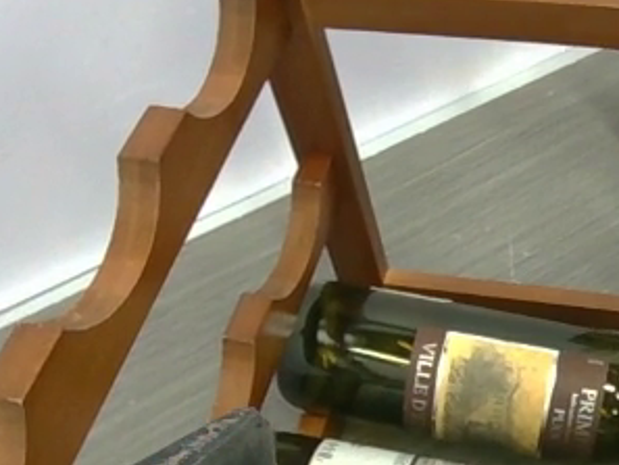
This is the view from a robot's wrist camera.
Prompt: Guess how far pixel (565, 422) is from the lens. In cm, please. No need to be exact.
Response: approximately 43 centimetres

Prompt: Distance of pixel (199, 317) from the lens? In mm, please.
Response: approximately 623 millimetres

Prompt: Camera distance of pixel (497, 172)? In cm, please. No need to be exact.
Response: approximately 65 centimetres

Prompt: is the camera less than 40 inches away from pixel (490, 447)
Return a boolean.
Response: true

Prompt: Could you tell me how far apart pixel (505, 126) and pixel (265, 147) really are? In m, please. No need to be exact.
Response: approximately 0.18 metres

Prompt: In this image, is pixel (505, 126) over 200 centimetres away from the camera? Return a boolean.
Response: false

